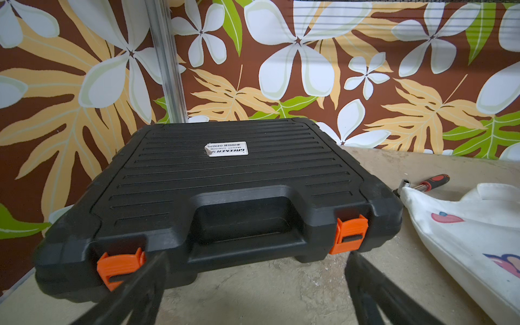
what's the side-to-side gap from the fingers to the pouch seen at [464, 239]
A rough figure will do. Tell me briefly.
24 cm to the right, approximately.
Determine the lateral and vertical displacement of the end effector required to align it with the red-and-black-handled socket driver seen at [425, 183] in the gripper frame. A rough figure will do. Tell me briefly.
Go 30 cm to the right and 10 cm down.
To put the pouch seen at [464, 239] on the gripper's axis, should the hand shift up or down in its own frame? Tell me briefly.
It's down in the gripper's frame.
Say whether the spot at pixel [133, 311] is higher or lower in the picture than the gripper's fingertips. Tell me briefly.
In the picture, the spot at pixel [133, 311] appears lower than the gripper's fingertips.
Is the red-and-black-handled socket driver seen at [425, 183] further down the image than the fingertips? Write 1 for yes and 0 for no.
0.
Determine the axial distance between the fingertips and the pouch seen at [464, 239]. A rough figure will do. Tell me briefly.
That'd be 9 cm.
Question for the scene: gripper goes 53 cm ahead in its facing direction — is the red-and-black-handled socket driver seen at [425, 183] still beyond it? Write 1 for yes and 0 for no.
0
